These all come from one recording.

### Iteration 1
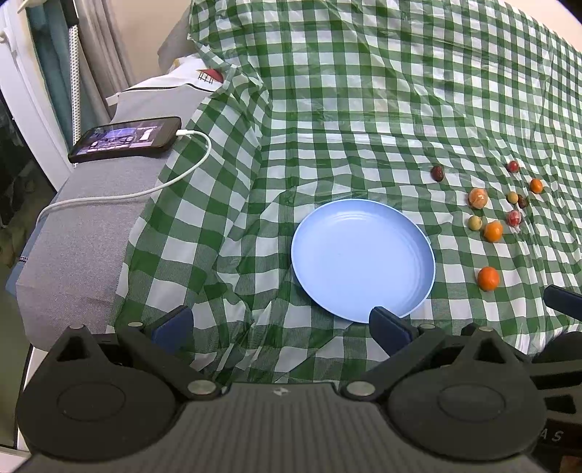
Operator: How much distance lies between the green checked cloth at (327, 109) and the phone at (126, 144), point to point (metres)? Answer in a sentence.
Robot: Going straight from the green checked cloth at (327, 109) to the phone at (126, 144) covers 0.464 metres.

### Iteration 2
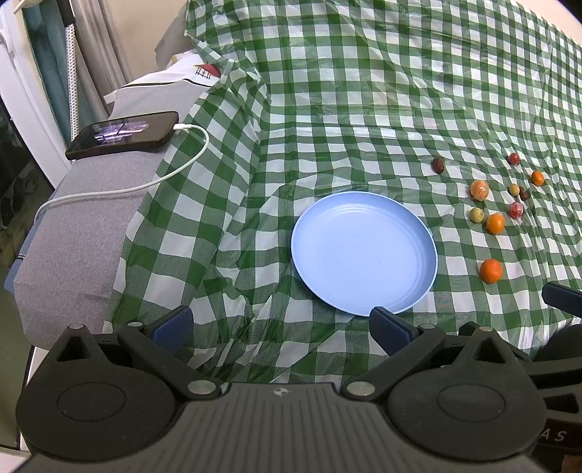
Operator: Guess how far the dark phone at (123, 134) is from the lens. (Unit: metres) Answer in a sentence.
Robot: As far as I can tell, the dark phone at (123, 134) is 0.286 metres from the camera.
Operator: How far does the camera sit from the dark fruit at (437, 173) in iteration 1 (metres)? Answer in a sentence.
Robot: In camera coordinates, the dark fruit at (437, 173) in iteration 1 has a depth of 0.461 metres.
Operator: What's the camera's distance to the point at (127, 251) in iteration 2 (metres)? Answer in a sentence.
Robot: The point at (127, 251) in iteration 2 sits 0.217 metres from the camera.
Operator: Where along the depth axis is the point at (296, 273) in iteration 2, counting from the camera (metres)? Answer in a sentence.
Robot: The range from the camera to the point at (296, 273) in iteration 2 is 0.335 metres.
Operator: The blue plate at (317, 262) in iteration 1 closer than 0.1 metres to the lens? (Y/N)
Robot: N
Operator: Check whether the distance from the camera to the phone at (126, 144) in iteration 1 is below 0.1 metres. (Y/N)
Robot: N
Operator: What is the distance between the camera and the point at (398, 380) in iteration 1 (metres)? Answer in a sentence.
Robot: From where the picture was taken, the point at (398, 380) in iteration 1 is about 0.062 metres away.
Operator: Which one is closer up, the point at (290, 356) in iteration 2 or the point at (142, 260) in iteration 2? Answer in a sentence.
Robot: In the comparison between the point at (290, 356) in iteration 2 and the point at (142, 260) in iteration 2, the closer to the camera is the point at (142, 260) in iteration 2.
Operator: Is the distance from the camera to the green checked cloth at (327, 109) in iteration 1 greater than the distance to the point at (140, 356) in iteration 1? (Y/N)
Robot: Y
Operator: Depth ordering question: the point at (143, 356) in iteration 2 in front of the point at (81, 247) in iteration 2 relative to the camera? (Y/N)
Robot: Y
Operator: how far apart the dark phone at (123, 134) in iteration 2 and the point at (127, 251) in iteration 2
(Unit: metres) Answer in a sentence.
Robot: The dark phone at (123, 134) in iteration 2 and the point at (127, 251) in iteration 2 sit about 0.176 metres from each other.
